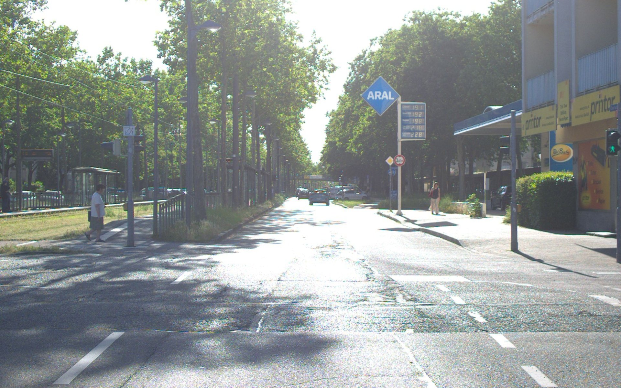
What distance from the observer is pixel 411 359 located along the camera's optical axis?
376 inches

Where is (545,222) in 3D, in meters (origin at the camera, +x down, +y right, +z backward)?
(1.07, 7.85, -36.72)

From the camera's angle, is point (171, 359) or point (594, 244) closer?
point (171, 359)

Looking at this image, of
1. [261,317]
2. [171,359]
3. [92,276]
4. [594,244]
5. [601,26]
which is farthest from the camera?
[601,26]

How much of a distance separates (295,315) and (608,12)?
820 inches

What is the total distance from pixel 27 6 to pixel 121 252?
2919 centimetres

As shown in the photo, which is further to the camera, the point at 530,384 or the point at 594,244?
the point at 594,244

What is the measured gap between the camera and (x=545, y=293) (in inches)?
612

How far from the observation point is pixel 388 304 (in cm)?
1388

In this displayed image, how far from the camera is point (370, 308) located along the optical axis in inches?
523

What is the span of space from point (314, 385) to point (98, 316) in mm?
4524

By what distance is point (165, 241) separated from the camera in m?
28.4

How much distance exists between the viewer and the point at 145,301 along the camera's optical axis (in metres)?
13.7

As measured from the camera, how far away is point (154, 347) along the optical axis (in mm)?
10115

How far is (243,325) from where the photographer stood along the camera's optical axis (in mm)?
11756

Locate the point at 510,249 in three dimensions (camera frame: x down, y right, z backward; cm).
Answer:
(147, 499, -2741)

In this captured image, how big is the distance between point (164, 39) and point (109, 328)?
130 ft

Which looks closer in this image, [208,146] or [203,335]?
[203,335]

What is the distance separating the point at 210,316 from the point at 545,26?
26350 mm

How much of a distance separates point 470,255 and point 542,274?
554 centimetres

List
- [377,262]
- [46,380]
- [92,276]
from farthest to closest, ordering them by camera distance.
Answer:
[377,262] → [92,276] → [46,380]

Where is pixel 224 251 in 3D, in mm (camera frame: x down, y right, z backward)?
(1369, -1879, -24828)

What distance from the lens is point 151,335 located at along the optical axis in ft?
35.3
